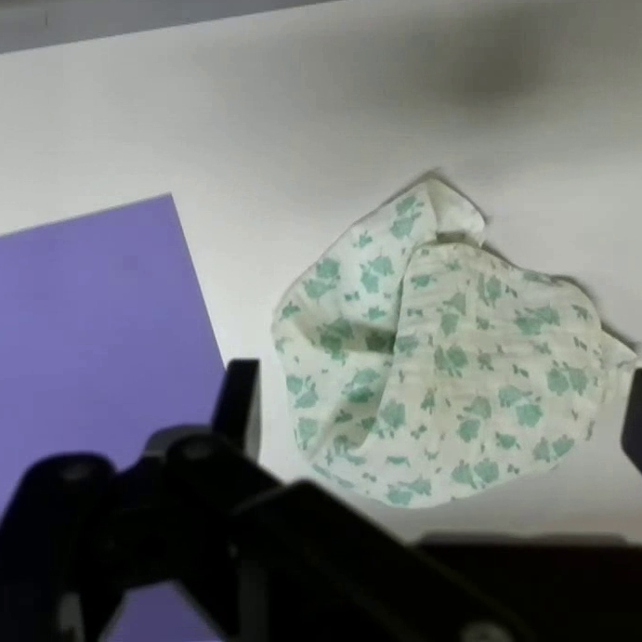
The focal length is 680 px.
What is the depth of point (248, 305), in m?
0.40
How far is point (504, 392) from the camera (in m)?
0.37
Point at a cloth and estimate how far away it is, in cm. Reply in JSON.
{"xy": [453, 361], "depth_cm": 36.8}
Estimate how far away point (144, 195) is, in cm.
38.2
